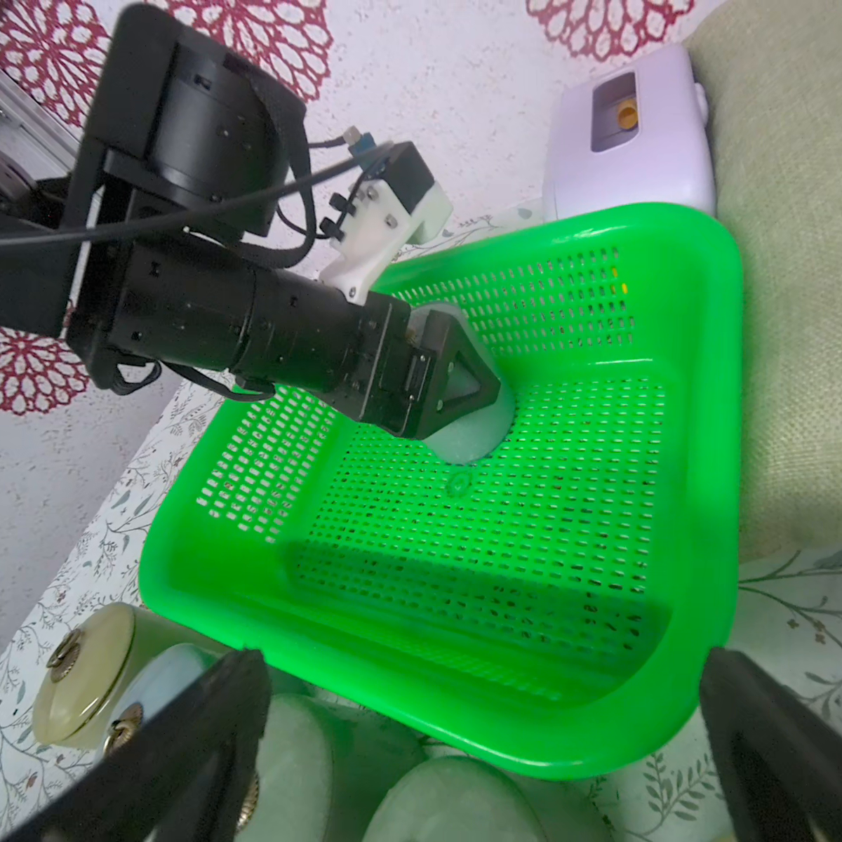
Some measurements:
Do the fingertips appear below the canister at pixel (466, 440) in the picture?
yes
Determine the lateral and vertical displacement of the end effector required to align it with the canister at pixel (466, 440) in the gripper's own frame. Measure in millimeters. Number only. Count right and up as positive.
-15, -83
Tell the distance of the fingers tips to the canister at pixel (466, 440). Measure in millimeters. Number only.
253
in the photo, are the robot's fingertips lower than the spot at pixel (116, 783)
no
